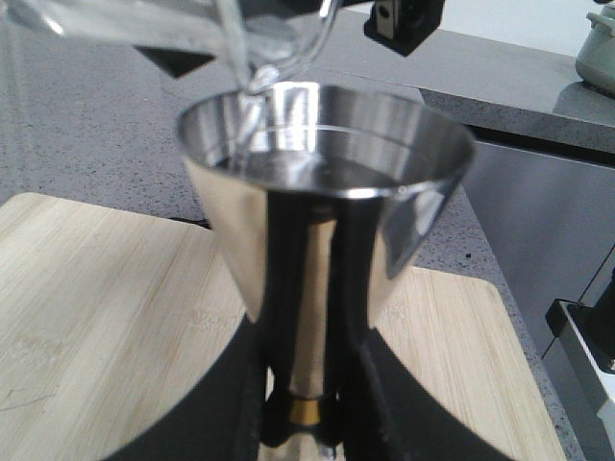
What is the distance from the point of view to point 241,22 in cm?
9.5

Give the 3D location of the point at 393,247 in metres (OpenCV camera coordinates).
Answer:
(0.013, 0.006, 0.073)

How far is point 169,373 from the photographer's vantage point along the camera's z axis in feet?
0.62

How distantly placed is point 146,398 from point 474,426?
0.430 ft

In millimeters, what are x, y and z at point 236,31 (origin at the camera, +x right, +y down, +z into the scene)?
(-14, -36, 95)

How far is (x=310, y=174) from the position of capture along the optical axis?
0.10m

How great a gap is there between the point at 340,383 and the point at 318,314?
0.055ft

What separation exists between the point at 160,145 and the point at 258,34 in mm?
315

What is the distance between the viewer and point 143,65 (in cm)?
54.7

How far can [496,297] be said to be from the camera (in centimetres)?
27.3

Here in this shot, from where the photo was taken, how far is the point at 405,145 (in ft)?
0.34

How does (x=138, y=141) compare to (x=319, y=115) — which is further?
(x=138, y=141)

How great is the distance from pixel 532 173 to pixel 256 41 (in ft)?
2.58

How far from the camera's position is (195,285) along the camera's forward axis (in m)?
0.23

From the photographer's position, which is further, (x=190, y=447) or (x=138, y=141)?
(x=138, y=141)

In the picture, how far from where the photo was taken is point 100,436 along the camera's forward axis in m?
0.16

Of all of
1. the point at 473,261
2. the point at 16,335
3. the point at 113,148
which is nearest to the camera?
the point at 16,335

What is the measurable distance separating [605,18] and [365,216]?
1029 mm

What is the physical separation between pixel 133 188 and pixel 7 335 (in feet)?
0.50

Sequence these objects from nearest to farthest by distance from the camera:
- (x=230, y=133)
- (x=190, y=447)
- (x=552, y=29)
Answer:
(x=190, y=447) < (x=230, y=133) < (x=552, y=29)

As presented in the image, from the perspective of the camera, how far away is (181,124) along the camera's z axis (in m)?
0.09

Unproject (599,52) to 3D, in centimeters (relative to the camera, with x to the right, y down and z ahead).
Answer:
(54.6, -29.8, 89.6)

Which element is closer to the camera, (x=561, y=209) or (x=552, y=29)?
(x=561, y=209)
